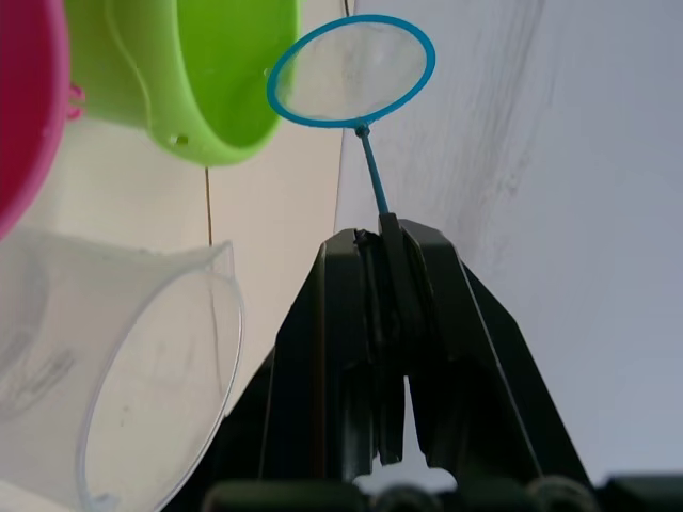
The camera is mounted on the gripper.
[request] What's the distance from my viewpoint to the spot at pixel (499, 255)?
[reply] 67.1 centimetres.
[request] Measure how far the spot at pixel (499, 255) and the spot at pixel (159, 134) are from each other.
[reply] 60.8 centimetres.
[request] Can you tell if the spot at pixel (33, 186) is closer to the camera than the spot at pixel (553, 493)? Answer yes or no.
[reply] No.
